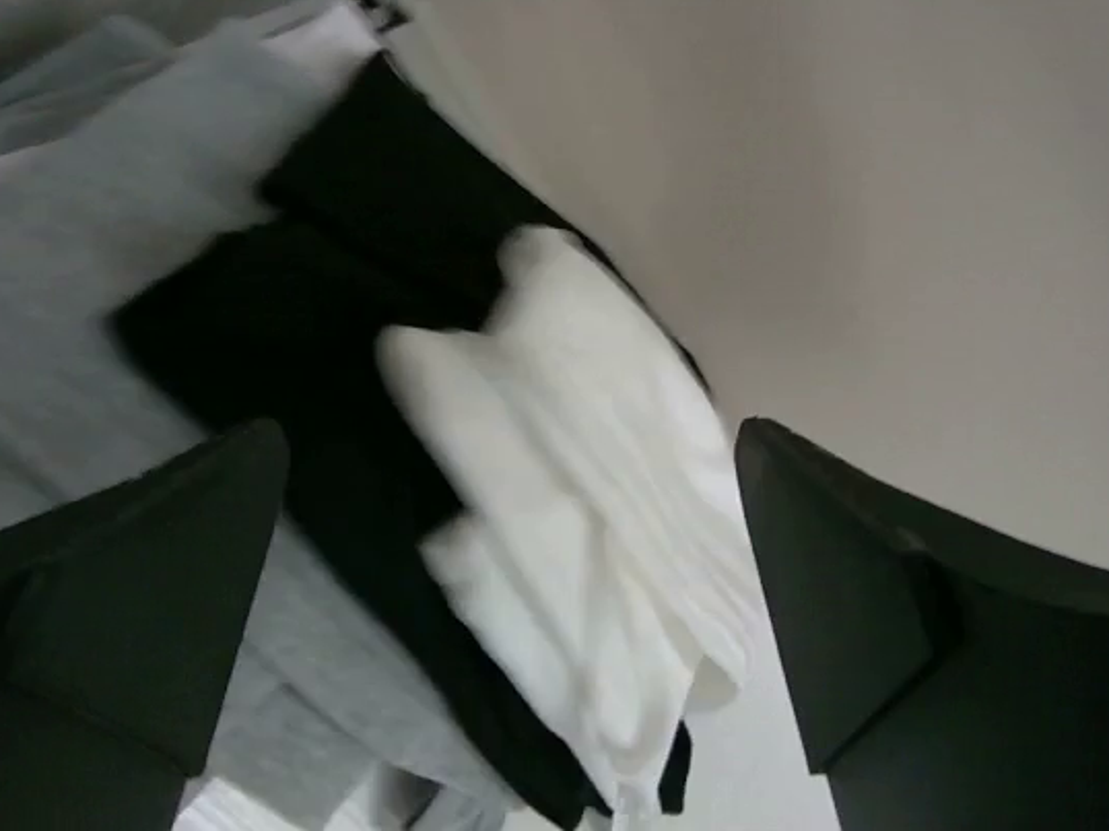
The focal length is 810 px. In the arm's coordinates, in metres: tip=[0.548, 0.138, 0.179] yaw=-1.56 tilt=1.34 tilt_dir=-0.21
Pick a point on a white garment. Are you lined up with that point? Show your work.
White garment: pixel (588, 522)
Where the gripper would land, going straight down: (304, 493)
Error right in the picture ≈ 0.081 m
Error up in the picture ≈ -0.001 m
Picture right, in the arm's axes = (cos(yaw), sin(yaw)) = (cos(-1.56), sin(-1.56)) = (0.011, -1.000)
Picture up, in the arm's axes = (-sin(yaw), cos(yaw)) = (1.000, 0.011)
Move = error right × picture right + error up × picture up = 0.081 × (0.011, -1.000) + (-0.001) × (1.000, 0.011) = (0.000, -0.081) m
New position = tip + move = (0.548, 0.138) + (0.000, -0.081) = (0.548, 0.057) m
Length of the move = √(0.000² + (-0.081)²) = 0.081 m
Lined up (within 0.02 m)? 0.081 ≥ 0.02, so no
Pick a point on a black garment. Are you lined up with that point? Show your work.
Black garment: pixel (351, 326)
Where the gripper would land, going straight down: (304, 493)
Error right in the picture ≈ 0.003 m
Error up in the picture ≈ 0.043 m
Picture right, in the arm's axes = (cos(yaw), sin(yaw)) = (cos(-1.56), sin(-1.56)) = (0.011, -1.000)
Picture up, in the arm's axes = (-sin(yaw), cos(yaw)) = (1.000, 0.011)
Move = error right × picture right + error up × picture up = 0.003 × (0.011, -1.000) + 0.043 × (1.000, 0.011) = (0.043, -0.003) m
New position = tip + move = (0.548, 0.138) + (0.043, -0.003) = (0.591, 0.135) m
Length of the move = √(0.043² + (-0.003)²) = 0.043 m
Lined up (within 0.02 m)? 0.043 ≥ 0.02, so no
